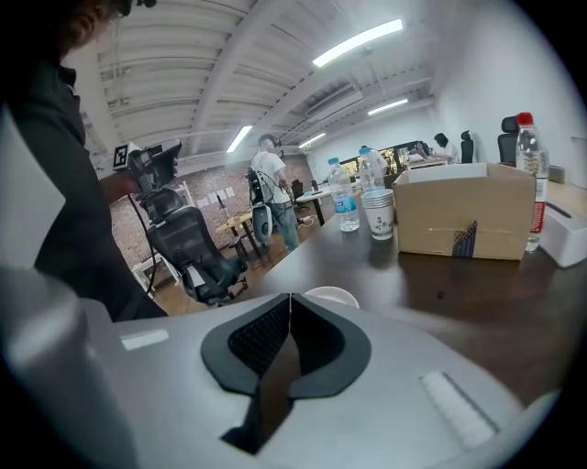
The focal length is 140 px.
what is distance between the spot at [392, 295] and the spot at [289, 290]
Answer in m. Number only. 0.176
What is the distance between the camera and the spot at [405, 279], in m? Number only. 0.171
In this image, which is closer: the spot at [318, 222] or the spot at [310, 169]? spot at [318, 222]
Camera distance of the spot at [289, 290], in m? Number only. 0.252
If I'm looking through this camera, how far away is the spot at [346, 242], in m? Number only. 0.349
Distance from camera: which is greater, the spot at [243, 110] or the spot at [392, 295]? spot at [243, 110]
